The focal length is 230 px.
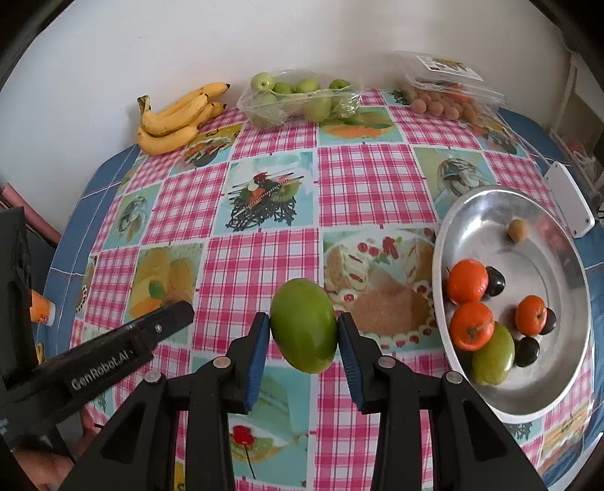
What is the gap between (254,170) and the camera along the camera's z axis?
0.899 ft

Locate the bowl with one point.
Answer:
(566, 382)

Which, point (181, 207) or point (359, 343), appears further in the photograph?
point (181, 207)

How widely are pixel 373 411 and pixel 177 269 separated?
239 millimetres

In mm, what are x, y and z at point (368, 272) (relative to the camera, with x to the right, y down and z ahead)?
(58, 11, 194)

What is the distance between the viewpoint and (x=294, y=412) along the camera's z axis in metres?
0.154

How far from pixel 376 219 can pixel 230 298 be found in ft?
0.520

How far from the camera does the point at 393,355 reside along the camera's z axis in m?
0.161

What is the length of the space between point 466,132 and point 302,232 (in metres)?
0.302

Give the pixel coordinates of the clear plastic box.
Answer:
(449, 85)

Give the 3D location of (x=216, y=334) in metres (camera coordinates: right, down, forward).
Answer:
(-0.077, 0.068, 0.194)

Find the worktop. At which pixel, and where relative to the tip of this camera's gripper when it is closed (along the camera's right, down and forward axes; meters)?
(264, 242), offset (-0.037, -0.054, 0.096)

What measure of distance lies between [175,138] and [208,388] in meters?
0.424

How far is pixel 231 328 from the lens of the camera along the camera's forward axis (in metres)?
0.194

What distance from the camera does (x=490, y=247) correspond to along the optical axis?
17.6cm

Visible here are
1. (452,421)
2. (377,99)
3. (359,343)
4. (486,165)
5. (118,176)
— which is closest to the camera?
(452,421)

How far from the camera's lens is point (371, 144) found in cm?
25.8

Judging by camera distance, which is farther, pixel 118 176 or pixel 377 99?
pixel 118 176

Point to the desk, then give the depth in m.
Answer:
[359, 181], 0.237 m

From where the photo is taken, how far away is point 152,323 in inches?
4.44

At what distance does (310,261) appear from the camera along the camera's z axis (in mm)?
209
